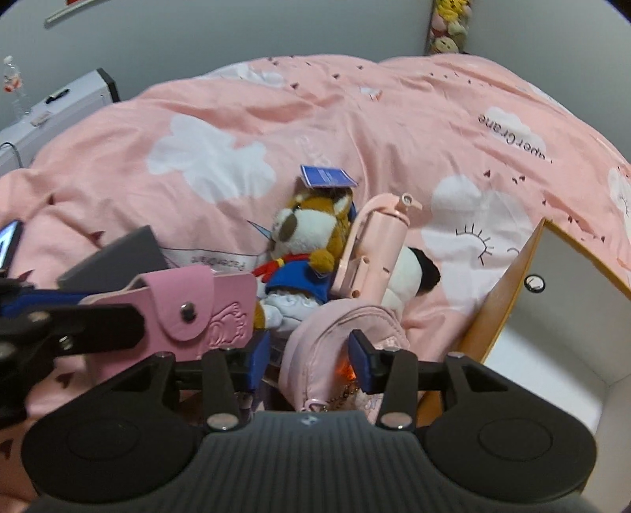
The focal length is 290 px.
the point at (426, 382) to the point at (379, 166) dist (mm) = 270
camera-to-point at (379, 166) distance (mm) = 309
the point at (419, 92) z distance from camera (mm) = 485
the point at (171, 77) range from camera (mm) = 959
depth to the point at (504, 292) (mm) = 190
measured depth of the point at (368, 46) (mm) = 1389
